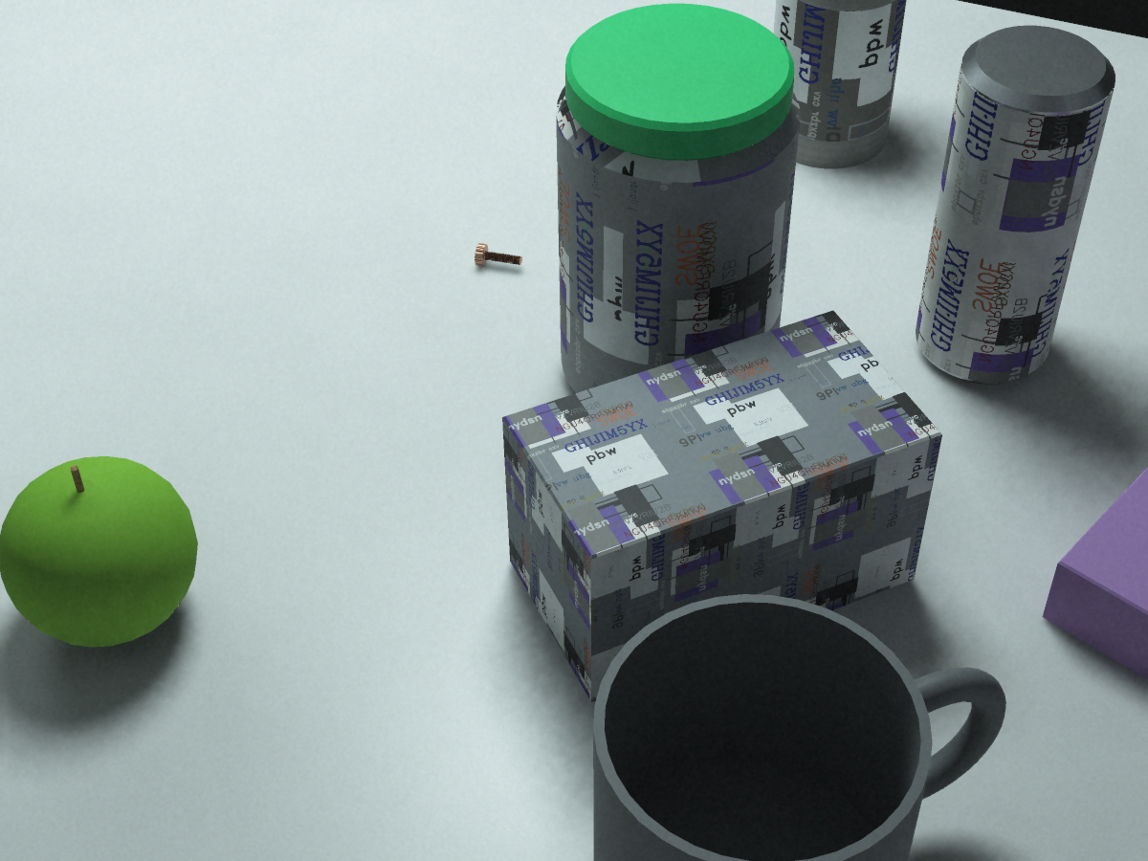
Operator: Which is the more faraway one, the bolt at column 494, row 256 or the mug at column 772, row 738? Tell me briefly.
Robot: The bolt, I'd say.
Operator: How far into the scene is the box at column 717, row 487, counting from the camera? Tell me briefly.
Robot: Roughly 53.9 cm.
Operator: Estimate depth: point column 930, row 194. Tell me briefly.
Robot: About 76.7 cm.
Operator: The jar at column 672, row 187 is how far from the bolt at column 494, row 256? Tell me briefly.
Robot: Roughly 16.9 cm.
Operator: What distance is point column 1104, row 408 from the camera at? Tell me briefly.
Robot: About 66.8 cm.
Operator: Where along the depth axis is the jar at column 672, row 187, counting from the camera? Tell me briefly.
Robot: About 57.4 cm.
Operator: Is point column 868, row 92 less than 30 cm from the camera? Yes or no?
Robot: no
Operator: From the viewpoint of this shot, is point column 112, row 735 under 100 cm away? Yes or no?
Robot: yes
